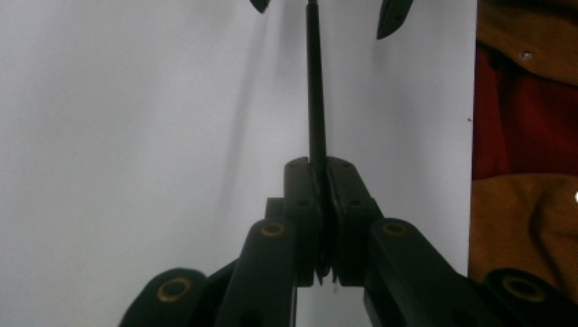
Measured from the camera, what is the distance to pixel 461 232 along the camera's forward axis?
15.9 cm

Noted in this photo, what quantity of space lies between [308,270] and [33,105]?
171 millimetres

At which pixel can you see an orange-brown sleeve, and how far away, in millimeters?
(525,205), 211 millimeters

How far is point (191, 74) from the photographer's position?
16.8cm

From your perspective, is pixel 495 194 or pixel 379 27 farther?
pixel 495 194

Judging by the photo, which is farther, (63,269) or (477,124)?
(477,124)

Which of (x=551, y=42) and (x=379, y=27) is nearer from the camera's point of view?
(x=379, y=27)

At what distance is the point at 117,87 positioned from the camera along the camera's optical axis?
16.2 cm

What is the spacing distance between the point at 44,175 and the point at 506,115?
0.312 meters

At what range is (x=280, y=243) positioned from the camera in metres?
0.067

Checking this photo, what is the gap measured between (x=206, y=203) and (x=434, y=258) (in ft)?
0.382

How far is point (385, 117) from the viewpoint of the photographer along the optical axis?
17.1 cm

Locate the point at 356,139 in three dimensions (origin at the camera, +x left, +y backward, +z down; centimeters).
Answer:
(-3.8, -16.7, -1.4)

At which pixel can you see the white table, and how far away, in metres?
(135,136), 0.157 metres

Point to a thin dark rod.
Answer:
(315,87)

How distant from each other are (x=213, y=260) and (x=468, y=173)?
5.78 inches

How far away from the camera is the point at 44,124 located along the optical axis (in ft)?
0.505

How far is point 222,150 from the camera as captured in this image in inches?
6.28

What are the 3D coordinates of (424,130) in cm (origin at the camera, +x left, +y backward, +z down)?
(-7.8, -17.1, -1.9)

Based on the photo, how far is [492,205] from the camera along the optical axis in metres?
0.215
